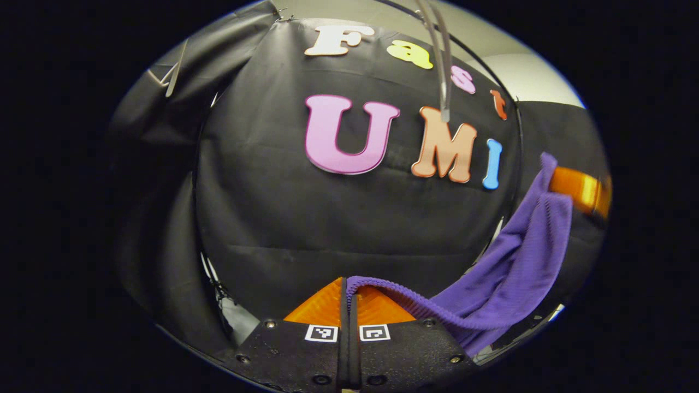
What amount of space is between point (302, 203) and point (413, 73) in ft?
2.337

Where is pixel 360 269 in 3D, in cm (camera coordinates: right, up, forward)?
(3.9, -27.4, 55.9)

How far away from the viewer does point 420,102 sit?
0.499m

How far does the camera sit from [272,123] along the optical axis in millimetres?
431

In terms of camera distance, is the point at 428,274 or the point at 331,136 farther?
the point at 428,274

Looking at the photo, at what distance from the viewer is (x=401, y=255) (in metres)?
0.580

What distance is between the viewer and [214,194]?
39.0cm

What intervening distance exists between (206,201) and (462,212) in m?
0.921

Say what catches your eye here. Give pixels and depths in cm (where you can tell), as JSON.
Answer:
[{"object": "purple garment", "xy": [513, 268]}, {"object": "black booth wall", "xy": [306, 218], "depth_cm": 50.1}]

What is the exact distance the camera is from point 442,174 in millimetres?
561

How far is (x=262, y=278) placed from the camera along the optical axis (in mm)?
475

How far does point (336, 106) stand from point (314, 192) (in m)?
0.313

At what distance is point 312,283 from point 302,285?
0.039 meters

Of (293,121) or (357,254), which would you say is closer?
(293,121)

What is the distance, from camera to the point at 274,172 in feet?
1.494

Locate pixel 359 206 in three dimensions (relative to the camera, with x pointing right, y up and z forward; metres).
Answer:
(0.031, -0.024, 0.536)

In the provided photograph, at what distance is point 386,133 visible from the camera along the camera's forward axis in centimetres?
50.7

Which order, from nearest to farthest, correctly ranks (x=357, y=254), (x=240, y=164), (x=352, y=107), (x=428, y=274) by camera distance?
(x=240, y=164) < (x=352, y=107) < (x=357, y=254) < (x=428, y=274)
